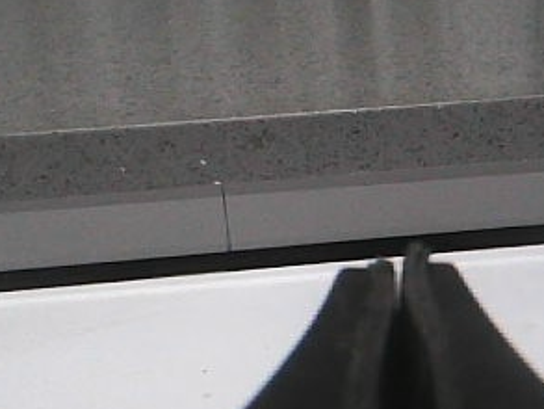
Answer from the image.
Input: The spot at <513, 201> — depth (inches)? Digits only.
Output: 21.0
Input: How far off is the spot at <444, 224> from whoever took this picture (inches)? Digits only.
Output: 21.4
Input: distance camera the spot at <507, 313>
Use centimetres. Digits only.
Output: 47.8
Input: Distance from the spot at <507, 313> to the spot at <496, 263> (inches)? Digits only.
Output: 2.0
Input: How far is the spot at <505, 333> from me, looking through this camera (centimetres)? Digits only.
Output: 45.8
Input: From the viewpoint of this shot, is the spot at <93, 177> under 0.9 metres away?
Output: Yes.
